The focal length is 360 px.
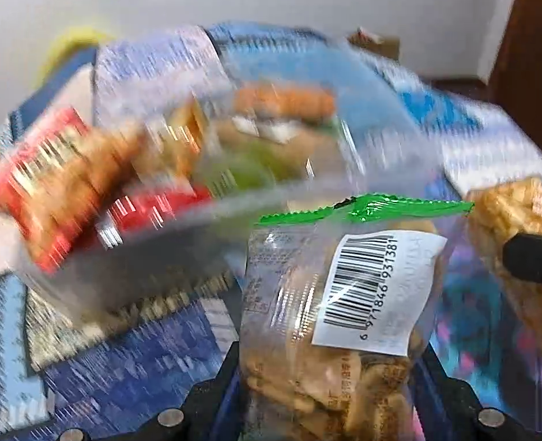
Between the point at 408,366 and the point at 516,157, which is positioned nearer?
the point at 408,366

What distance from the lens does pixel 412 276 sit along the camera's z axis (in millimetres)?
86

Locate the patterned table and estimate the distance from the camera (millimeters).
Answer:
[113, 382], 177 millimeters

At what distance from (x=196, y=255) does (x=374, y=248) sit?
0.127m

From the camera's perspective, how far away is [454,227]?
93 millimetres

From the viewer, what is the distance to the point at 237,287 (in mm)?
217

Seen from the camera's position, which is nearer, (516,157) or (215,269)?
(215,269)

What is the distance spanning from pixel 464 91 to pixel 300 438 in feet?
7.344

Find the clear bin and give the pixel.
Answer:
(217, 209)

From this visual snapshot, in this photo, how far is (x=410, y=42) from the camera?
5.041ft

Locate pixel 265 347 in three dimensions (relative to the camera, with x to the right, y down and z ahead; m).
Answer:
(-0.002, 0.033, 0.089)

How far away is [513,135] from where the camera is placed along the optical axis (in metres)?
0.364

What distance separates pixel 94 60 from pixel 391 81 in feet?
1.404

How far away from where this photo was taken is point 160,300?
21.6cm

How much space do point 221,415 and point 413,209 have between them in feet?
0.259

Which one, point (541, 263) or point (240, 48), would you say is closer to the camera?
point (541, 263)

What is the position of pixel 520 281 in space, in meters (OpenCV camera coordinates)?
(0.102, 0.023, 0.118)

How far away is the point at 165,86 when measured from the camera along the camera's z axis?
0.382 m

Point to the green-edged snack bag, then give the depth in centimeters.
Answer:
[338,325], 8.2 centimeters

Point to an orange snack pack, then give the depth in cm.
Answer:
(523,209), 12.0 cm

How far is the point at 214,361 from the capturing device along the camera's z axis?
0.182 metres
